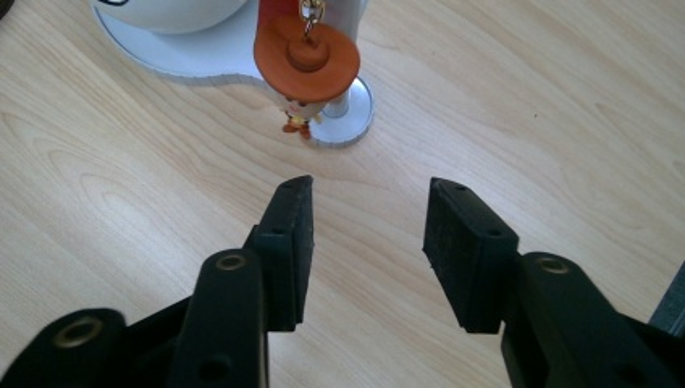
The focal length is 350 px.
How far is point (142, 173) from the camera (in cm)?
25.7
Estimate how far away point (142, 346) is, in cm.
6.2
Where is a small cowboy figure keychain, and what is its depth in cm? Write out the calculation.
Pixel: (307, 60)
Endpoints: (275, 88), (349, 41)
Span in pixels = √((349 − 275)² + (88 − 41)²) = 88 px
Real span ≈ 3.7 cm
Distance from the camera = focal length × real span / span in pixels = 350 × 3.7 / 88 = 14.7 cm
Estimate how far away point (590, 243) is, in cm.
26.5
